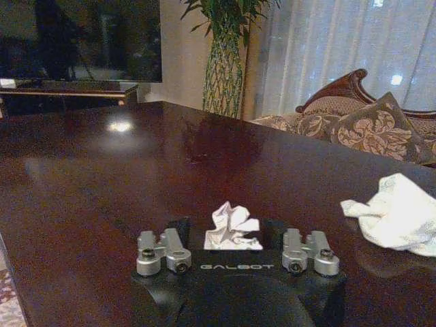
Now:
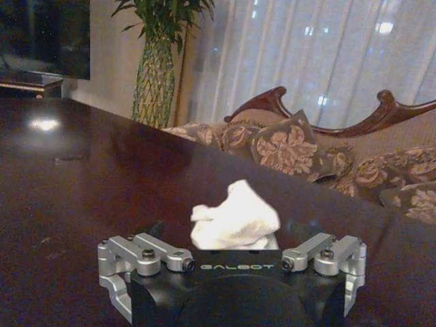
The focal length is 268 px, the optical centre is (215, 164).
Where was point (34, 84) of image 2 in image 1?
[115, 91]
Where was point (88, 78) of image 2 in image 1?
[160, 81]
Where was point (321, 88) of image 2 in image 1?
[408, 66]
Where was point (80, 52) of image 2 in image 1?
[151, 58]
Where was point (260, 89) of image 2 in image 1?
[332, 75]
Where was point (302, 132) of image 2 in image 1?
[391, 117]
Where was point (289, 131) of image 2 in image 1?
[376, 116]
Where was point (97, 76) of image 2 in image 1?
[167, 78]
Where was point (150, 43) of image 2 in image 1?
[217, 40]
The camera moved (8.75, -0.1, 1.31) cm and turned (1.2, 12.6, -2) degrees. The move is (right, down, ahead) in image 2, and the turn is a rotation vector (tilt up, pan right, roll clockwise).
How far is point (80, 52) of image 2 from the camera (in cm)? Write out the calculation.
Match in image 1: (151, 58)
Lens distortion: small
Corrected for the turn = (151, 58) rotated by (-1.2, -12.6, 2) degrees = (89, 53)
Shift in x = 89 − 80 = 9 px, too small to triangulate
Estimated depth ≈ 208.9 cm
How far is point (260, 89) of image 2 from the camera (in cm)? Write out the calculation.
Match in image 1: (332, 75)
Lens distortion: small
Corrected for the turn = (332, 75) rotated by (-1.2, -12.6, 2) degrees = (269, 90)
Shift in x = 269 − 260 = 9 px, too small to triangulate
Estimated depth ≈ 236.0 cm
